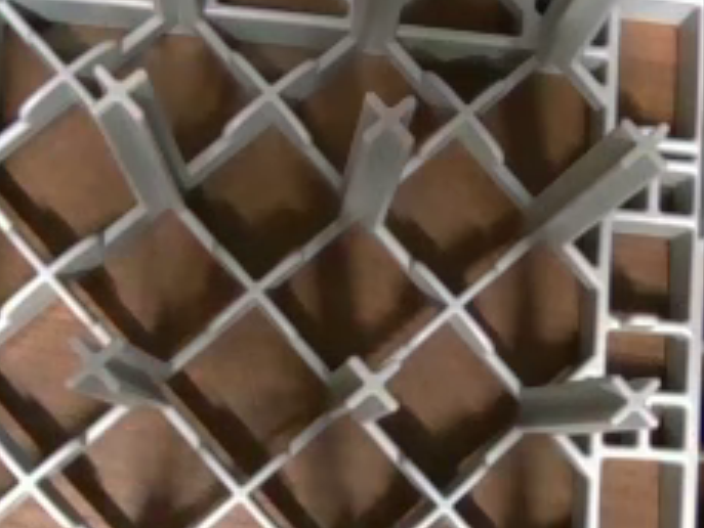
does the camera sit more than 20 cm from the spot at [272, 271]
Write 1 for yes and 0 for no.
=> 1
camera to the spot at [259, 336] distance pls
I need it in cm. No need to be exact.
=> The camera is separated from the spot at [259, 336] by 28 cm.
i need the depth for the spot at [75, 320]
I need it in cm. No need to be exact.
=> The spot at [75, 320] sits 28 cm from the camera.
